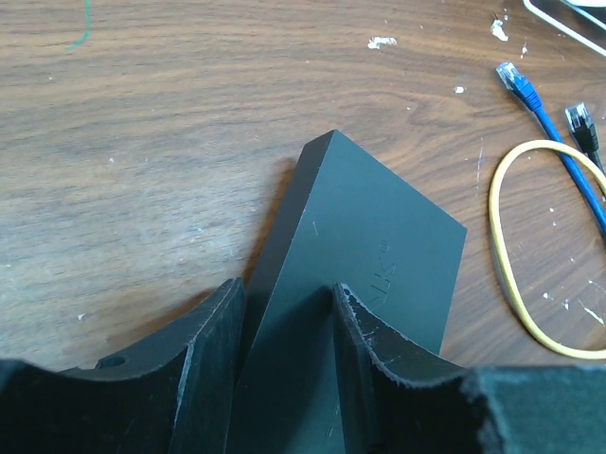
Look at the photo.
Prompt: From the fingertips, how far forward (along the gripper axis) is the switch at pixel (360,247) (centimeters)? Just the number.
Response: 2.1

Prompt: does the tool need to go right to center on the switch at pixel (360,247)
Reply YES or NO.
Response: YES.

